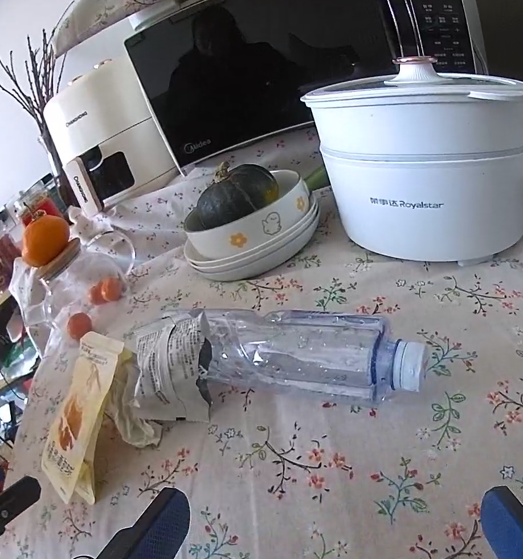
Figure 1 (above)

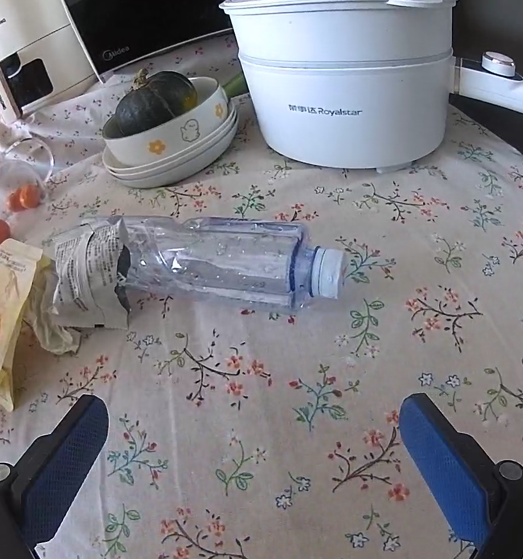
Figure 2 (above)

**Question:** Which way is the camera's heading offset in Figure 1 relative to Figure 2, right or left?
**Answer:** left

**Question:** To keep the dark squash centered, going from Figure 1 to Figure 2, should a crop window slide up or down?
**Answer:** up

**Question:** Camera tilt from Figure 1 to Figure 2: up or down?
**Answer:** down

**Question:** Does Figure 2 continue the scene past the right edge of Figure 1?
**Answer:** yes

